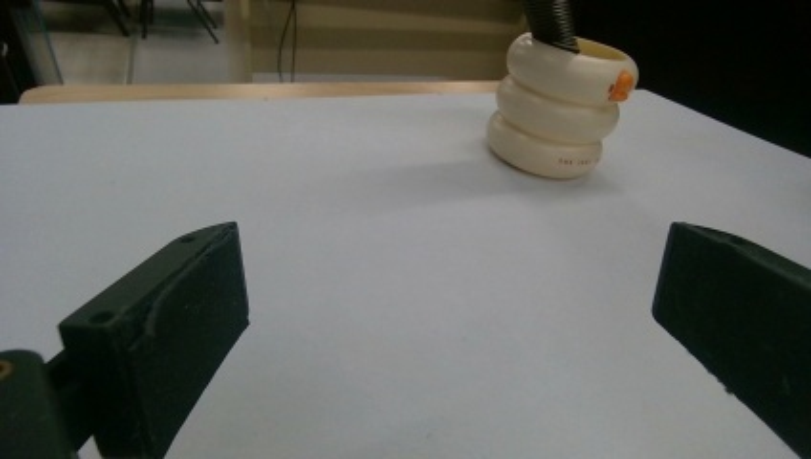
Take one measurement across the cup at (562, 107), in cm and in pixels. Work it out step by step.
True size ≈ 10.0 cm
Edges: (497, 89), (617, 122)
Size in the image = sqrt((617 - 497)^2 + (122 - 89)^2) = 124 px
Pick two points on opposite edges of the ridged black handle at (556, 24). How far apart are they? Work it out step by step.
True size ≈ 3.2 cm
Edges: (529, 30), (573, 22)
Size in the image = sqrt((573 - 529)^2 + (30 - 22)^2) = 45 px
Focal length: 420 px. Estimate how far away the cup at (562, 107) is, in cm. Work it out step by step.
Distance from the camera = focal length * true size / size in the image = 420 * 10.0 / 124 = 33.9 cm
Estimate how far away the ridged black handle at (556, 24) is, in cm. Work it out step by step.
Distance from the camera = focal length * true size / size in the image = 420 * 3.2 / 45 = 29.9 cm
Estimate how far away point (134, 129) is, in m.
0.320
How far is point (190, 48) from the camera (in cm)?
273.9
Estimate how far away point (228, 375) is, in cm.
16.9
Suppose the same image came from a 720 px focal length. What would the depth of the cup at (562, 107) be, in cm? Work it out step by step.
Distance from the camera = focal length * true size / size in the image = 720 * 10.0 / 124 = 58.1 cm
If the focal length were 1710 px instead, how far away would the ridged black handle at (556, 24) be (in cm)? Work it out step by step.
Distance from the camera = focal length * true size / size in the image = 1710 * 3.2 / 45 = 121.6 cm
